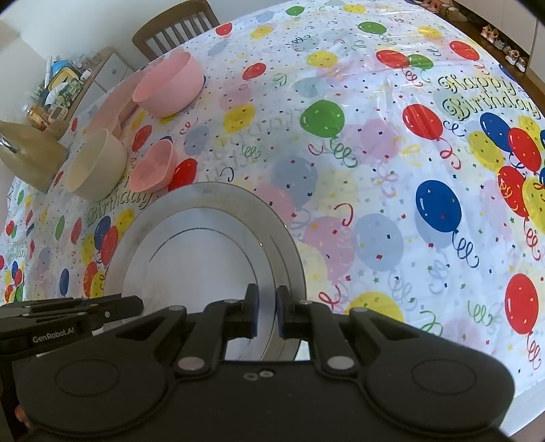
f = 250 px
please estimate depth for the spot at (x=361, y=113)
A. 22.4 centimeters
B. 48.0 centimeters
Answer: A.
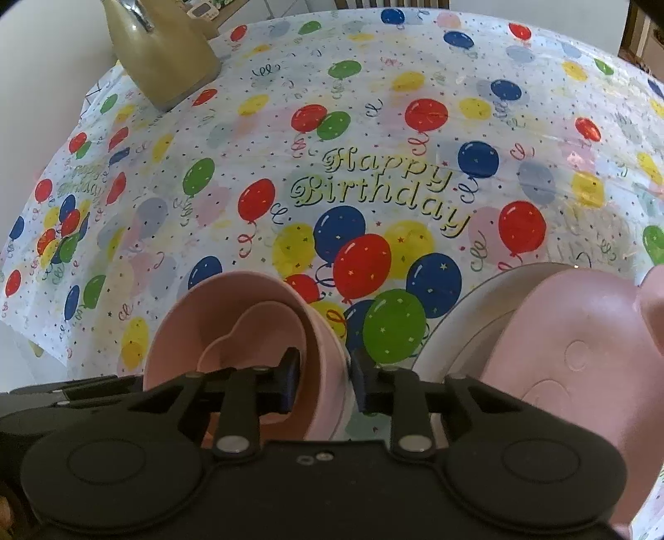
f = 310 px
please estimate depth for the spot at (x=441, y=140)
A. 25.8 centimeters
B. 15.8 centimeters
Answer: A.
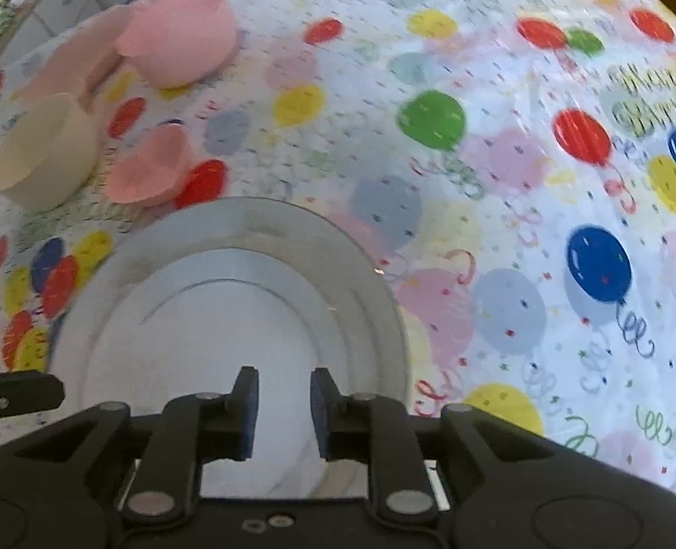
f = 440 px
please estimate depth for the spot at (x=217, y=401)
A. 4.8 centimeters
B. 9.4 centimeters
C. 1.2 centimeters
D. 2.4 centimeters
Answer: B.
